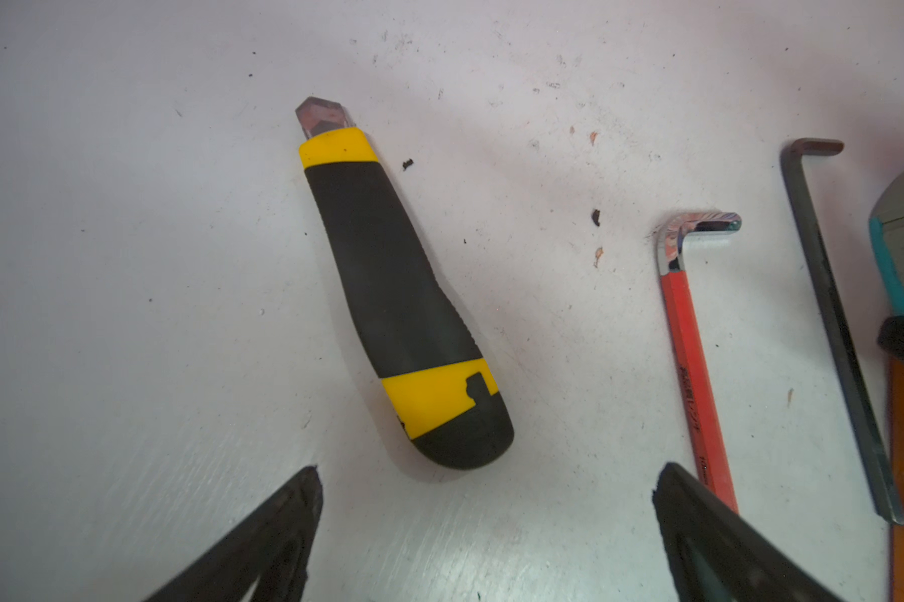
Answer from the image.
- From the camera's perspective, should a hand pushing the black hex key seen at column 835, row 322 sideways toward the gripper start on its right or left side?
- right
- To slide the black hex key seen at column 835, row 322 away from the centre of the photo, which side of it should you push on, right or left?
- left
